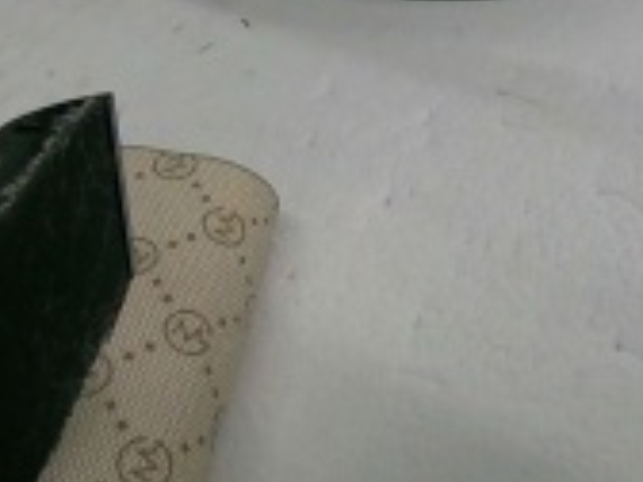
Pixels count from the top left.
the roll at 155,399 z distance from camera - 134 millimeters
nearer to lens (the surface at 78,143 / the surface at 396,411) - The surface at 78,143
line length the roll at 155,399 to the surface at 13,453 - 53 millimeters
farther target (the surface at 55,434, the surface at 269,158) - The surface at 269,158
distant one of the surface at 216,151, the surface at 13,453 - The surface at 216,151
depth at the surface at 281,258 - 177 millimeters
